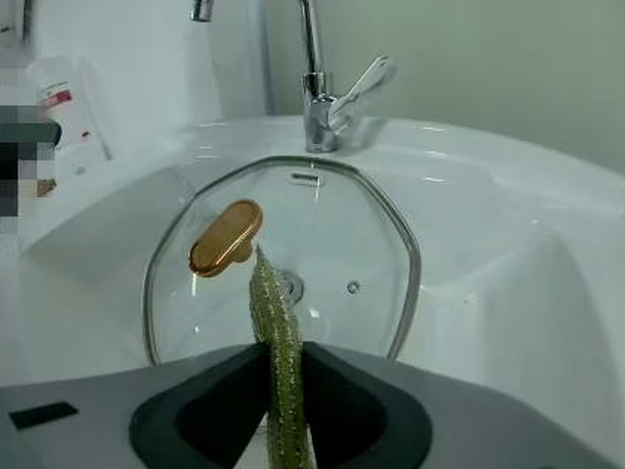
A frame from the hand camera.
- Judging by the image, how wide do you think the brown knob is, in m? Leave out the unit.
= 0.041
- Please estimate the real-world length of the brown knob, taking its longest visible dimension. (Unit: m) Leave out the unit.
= 0.072
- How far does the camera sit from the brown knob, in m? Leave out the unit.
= 0.171
